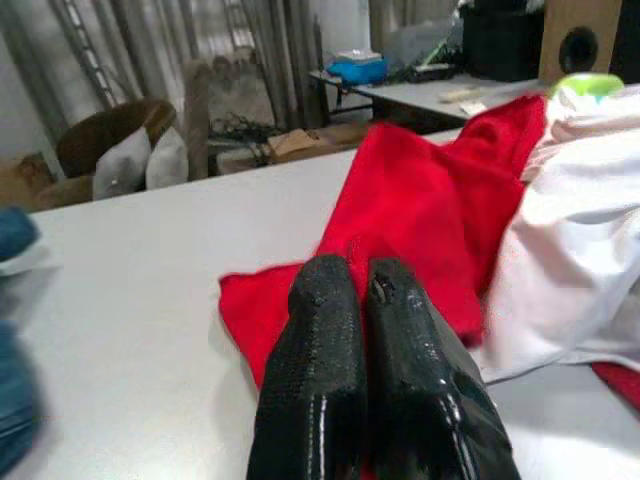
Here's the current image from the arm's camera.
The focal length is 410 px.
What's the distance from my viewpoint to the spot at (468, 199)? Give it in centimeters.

It's roughly 32.0 centimeters from the lens.

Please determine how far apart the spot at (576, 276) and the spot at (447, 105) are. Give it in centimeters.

Around 95.9 centimeters, point to point.

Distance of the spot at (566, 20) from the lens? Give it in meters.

Estimated at 1.032 meters.

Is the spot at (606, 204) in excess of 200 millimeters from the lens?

Yes.

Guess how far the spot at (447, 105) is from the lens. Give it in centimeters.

Close to 111.7 centimeters.

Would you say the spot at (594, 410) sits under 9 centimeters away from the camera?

No.

